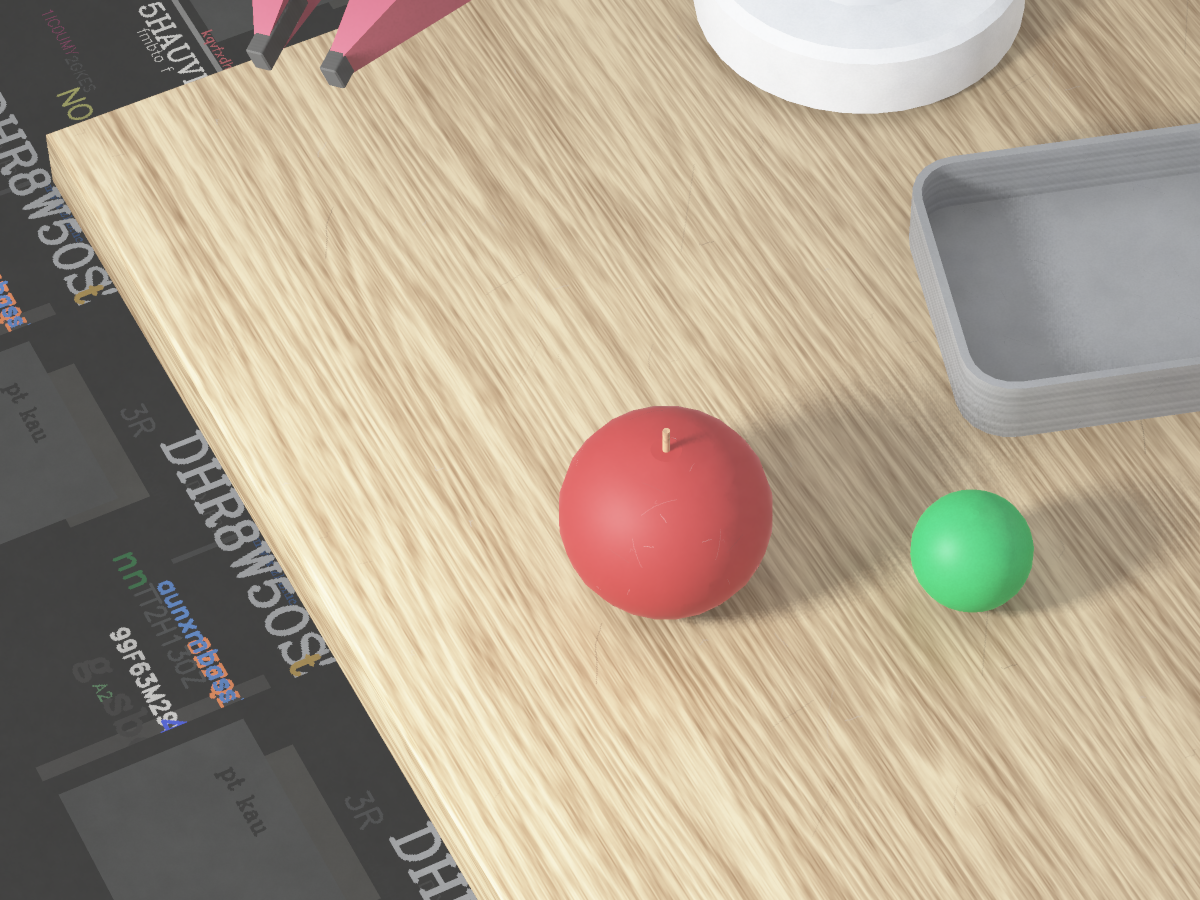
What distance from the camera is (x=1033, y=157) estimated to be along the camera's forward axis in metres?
1.592

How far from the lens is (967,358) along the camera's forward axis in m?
1.525

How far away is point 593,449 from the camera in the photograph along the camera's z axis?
1.457m

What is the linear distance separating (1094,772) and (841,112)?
0.315 meters

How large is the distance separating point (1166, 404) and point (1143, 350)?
3.0 cm

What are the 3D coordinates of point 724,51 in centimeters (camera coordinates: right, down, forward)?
(4.8, -15.5, 164.8)

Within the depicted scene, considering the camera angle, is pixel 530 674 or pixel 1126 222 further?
pixel 1126 222

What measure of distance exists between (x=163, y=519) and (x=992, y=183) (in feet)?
3.787

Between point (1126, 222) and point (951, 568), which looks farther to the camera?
point (1126, 222)

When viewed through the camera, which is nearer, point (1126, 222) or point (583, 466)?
point (583, 466)

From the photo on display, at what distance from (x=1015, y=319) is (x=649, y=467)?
0.636 ft

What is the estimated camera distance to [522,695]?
1.466 meters

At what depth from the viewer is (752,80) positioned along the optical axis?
164.3 cm

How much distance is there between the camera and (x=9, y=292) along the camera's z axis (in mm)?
2785

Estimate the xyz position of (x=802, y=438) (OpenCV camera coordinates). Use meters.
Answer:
(0.073, -0.004, 1.537)

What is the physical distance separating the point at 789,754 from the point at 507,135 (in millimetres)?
307

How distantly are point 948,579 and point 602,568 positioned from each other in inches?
4.71

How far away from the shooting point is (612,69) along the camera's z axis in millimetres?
1656

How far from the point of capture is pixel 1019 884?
55.72 inches

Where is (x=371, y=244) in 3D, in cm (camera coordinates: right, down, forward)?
(-8.6, -7.7, 159.8)

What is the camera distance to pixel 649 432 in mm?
1452
